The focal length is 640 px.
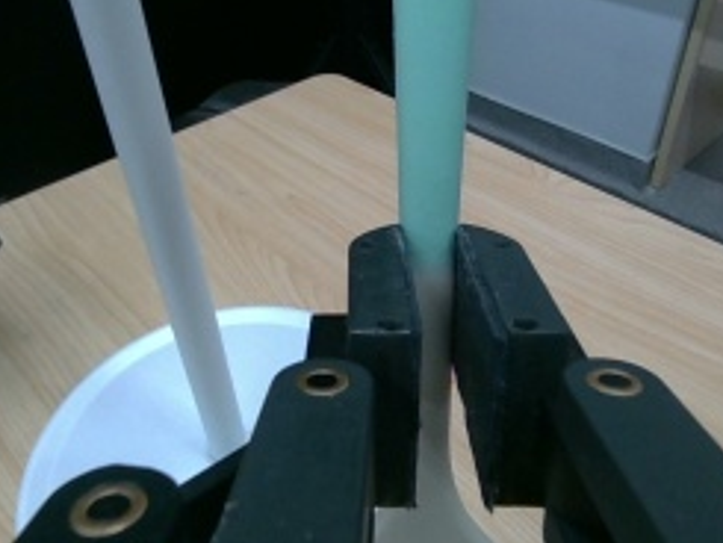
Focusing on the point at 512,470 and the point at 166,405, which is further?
the point at 166,405

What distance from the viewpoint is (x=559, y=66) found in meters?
1.562

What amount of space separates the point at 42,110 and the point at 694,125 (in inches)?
60.91

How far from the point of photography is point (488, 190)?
1.713 ft

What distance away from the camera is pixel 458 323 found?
101mm

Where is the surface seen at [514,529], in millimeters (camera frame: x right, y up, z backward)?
(73, -123, -310)

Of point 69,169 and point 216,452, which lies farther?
point 69,169

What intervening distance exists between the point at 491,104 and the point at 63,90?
109.7 cm

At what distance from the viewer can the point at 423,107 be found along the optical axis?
0.086 m

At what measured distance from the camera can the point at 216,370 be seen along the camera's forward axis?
11.29 inches

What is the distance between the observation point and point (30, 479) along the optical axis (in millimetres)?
329

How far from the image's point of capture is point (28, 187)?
153.2cm

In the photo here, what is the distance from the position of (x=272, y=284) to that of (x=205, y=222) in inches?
3.73

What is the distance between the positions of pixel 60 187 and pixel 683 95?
1.330 metres

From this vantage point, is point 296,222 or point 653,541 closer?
point 653,541

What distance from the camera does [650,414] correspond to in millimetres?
65

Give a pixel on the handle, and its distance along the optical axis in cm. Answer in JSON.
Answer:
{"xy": [435, 63], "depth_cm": 8.2}

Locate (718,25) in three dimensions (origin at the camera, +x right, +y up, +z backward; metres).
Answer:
(0.736, 0.508, -1.275)

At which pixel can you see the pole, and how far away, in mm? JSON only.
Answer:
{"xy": [140, 149], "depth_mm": 205}
